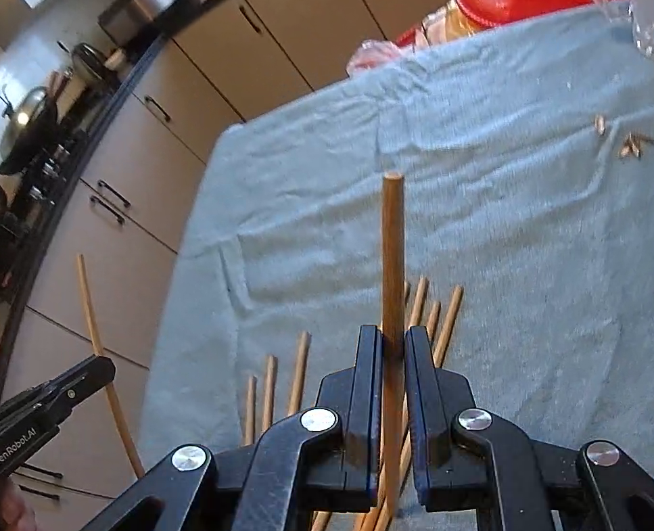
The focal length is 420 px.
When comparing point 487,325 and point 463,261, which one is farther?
point 463,261

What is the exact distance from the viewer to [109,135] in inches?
43.42

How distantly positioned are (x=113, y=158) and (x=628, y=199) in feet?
4.147

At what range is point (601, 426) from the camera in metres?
0.198

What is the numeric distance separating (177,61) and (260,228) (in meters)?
1.319

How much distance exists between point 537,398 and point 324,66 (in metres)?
1.525

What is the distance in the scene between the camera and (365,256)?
0.362 metres

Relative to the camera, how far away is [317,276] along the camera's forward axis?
1.240 feet

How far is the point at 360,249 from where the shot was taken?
0.367 metres

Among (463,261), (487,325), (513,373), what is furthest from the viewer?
(463,261)

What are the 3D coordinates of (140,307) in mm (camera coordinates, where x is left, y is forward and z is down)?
(547, 1123, 129)

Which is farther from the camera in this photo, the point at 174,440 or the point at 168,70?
the point at 168,70

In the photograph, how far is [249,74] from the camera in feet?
5.030

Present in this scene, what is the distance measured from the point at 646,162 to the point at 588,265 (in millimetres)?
108

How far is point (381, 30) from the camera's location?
52.04 inches

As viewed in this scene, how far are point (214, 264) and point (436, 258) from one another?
0.263m

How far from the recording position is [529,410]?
0.754 feet

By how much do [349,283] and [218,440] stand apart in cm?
18.8

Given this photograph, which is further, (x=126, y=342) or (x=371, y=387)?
(x=126, y=342)

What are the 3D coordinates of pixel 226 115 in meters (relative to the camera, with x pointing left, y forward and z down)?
(0.443, 1.651, -0.625)

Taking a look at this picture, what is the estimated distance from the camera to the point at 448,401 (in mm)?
89

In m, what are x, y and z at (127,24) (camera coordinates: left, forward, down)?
(0.829, 1.302, -0.912)

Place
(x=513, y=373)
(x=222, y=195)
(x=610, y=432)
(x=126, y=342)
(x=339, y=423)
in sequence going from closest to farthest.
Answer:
(x=339, y=423), (x=610, y=432), (x=513, y=373), (x=222, y=195), (x=126, y=342)
